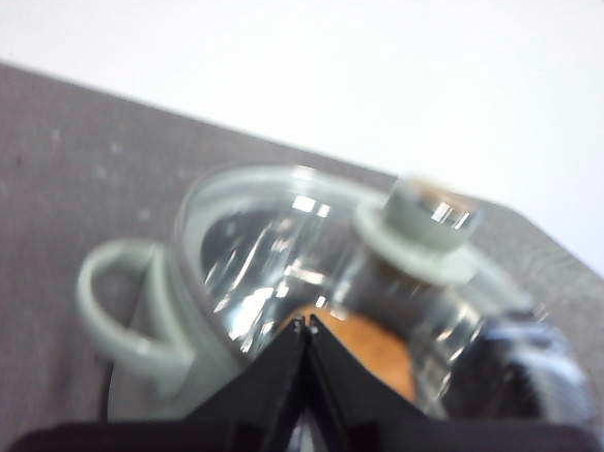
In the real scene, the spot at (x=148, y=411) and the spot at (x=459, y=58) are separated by 872 mm, point to point.
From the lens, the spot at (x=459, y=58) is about 890 mm away.
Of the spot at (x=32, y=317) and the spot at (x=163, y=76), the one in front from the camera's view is the spot at (x=32, y=317).
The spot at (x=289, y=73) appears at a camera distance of 805 mm.
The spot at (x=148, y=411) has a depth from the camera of 201 mm.
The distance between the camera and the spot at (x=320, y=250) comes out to 348 mm.
